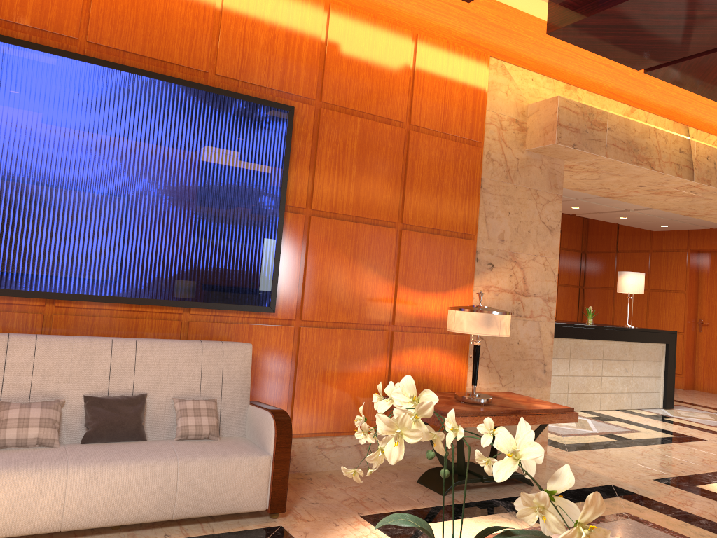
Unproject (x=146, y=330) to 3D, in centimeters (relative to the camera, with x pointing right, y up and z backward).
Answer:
(-133, -54, -389)

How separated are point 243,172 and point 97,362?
151 centimetres

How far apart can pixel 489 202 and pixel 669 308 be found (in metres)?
8.57

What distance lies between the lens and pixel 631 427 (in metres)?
7.37

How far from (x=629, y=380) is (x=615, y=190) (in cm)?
315

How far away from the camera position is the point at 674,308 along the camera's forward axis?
39.7 ft

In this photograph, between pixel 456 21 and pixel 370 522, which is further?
pixel 456 21

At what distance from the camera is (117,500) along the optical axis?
307 cm

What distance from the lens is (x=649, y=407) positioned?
899 centimetres

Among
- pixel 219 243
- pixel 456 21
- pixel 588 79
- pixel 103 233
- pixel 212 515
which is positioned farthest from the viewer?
pixel 588 79

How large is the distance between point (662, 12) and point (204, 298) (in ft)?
11.4

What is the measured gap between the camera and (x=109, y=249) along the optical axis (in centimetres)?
374

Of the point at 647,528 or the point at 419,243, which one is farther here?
the point at 419,243

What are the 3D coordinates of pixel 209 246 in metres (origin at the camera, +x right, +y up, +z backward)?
(-0.97, -0.02, -4.05)

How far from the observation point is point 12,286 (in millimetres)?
3478

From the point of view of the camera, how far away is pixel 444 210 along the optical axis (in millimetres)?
5104

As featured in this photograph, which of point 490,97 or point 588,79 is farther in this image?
point 588,79

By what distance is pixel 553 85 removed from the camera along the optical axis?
230 inches

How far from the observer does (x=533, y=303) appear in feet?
18.6

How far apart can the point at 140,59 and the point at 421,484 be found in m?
3.44

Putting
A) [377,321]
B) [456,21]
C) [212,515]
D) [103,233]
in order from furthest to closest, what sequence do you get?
1. [456,21]
2. [377,321]
3. [103,233]
4. [212,515]

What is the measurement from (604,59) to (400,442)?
5.74 metres

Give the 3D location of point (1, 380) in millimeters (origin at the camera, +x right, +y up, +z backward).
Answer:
(-1856, -710, -3228)
